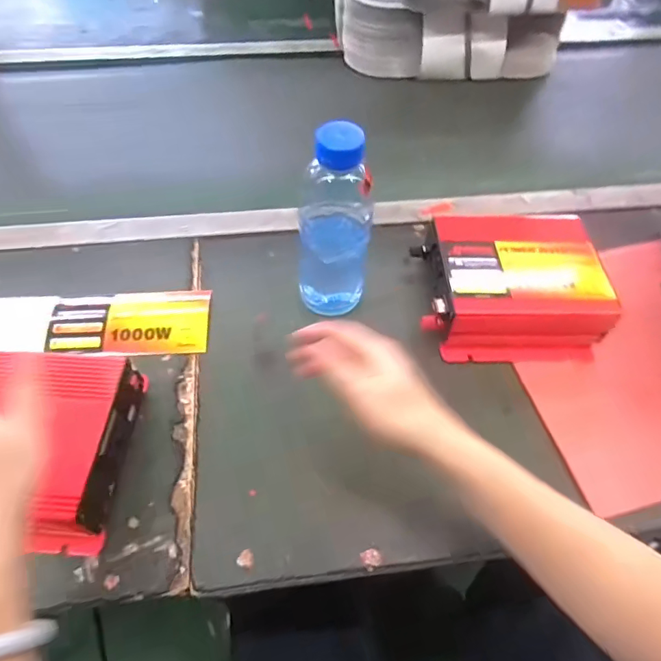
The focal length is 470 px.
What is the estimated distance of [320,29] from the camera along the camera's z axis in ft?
2.808

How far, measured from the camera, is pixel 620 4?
101.4cm

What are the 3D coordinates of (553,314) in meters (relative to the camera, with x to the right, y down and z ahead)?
(0.223, -0.016, 0.478)

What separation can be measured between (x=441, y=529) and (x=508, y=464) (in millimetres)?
116

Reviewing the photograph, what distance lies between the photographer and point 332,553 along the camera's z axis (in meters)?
0.414

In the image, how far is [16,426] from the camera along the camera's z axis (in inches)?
11.82

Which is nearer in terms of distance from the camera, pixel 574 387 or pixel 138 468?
pixel 138 468

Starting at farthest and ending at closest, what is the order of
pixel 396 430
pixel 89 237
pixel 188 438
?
1. pixel 89 237
2. pixel 188 438
3. pixel 396 430

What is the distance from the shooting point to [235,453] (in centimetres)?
45.0

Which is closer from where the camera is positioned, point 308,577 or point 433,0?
point 308,577

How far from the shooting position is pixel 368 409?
34.7 centimetres

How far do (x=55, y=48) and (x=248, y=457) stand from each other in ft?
2.592

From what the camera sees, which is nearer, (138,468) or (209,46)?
(138,468)

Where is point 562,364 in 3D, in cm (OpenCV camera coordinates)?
(24.7, 3.6, 50.9)

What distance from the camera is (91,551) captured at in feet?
1.301

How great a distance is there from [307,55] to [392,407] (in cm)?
74.0

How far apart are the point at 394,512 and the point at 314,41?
79.8 cm

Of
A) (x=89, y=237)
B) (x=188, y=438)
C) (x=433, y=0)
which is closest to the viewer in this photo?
(x=188, y=438)

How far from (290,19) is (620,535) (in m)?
0.952

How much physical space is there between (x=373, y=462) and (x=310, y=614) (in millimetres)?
224

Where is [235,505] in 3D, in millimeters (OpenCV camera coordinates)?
(-85, 158, 424)

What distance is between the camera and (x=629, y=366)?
51.3cm

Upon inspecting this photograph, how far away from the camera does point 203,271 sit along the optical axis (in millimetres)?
567
